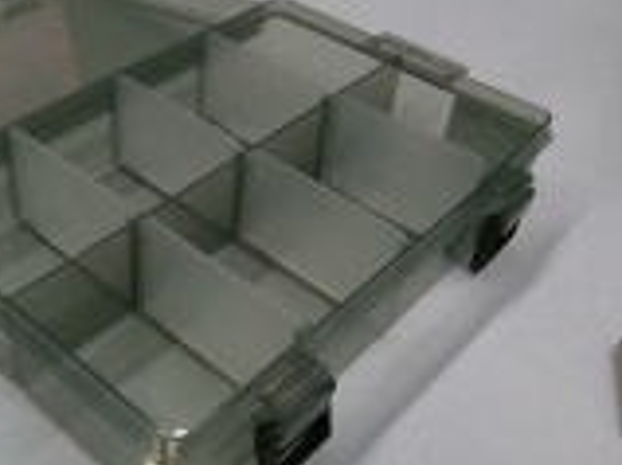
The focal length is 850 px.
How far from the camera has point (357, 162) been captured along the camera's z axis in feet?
1.04

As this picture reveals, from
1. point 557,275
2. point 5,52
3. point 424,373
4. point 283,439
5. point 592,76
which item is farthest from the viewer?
point 592,76

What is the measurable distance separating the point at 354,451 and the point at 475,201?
9.0 cm

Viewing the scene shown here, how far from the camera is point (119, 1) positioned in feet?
1.37

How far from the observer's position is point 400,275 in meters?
0.26

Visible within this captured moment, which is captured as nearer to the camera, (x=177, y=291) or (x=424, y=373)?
(x=177, y=291)

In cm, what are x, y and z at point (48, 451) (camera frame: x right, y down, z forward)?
(-7.3, 6.1, 23.1)

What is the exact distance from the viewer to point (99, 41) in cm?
39.3

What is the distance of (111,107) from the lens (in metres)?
0.31

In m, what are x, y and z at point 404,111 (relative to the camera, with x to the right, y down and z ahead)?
(0.037, -0.050, 0.352)

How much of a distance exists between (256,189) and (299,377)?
0.08 m

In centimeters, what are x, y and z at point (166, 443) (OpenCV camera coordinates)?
(-3.4, 4.8, 19.5)

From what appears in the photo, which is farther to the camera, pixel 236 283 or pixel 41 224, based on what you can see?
pixel 41 224

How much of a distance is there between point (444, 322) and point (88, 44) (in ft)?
0.70

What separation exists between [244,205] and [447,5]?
0.23 metres

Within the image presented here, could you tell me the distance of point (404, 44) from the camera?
1.159ft

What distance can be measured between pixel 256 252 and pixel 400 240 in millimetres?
64

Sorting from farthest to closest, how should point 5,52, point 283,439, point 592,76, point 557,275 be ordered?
point 592,76, point 5,52, point 557,275, point 283,439

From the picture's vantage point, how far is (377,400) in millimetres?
261

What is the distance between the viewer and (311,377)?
0.22 m

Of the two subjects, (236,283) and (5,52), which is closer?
(236,283)

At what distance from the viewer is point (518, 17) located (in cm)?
46.8

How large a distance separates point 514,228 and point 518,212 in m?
0.02
